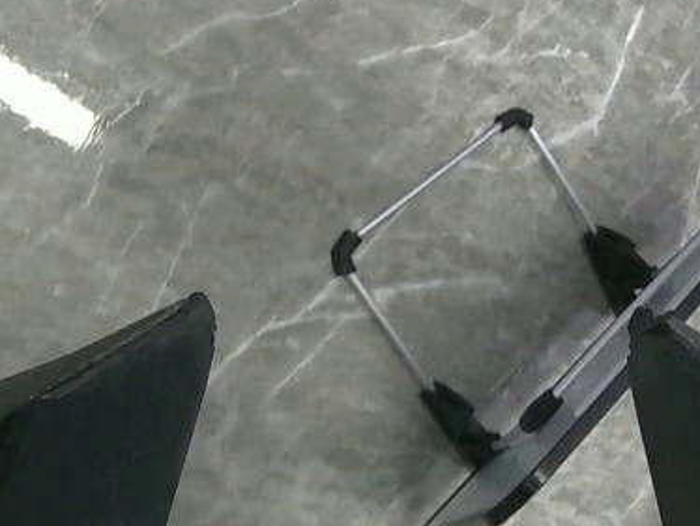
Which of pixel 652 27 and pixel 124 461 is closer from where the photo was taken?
pixel 124 461

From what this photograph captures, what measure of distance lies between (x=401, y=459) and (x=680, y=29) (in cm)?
36.4

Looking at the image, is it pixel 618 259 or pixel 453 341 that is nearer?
pixel 453 341

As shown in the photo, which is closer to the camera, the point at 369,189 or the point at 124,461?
the point at 124,461

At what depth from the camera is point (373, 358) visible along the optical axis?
1.376 ft

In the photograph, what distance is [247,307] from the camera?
387mm

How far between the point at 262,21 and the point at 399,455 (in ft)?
0.829

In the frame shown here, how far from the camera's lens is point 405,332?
1.402 feet

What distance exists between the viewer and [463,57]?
0.428 metres

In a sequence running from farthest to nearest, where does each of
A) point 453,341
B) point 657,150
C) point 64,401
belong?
point 657,150 → point 453,341 → point 64,401

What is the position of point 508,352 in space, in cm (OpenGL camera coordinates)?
(10.1, -5.7, -46.0)

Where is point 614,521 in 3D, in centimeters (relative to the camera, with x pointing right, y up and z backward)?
(19.0, -18.6, -51.1)

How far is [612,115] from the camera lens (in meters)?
0.483

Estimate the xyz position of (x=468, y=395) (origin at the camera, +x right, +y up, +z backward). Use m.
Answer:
(0.074, -0.082, -0.449)

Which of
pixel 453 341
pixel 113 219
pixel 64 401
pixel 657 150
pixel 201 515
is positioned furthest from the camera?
pixel 657 150

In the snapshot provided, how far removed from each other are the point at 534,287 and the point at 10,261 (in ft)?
0.966

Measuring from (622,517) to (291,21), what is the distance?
1.333 ft

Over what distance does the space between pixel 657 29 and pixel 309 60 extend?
27.0 centimetres

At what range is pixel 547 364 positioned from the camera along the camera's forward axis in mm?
474

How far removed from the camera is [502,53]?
0.440 m

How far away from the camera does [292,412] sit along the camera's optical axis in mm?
402

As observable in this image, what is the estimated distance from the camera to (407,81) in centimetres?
41.4

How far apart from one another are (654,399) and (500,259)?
327 mm
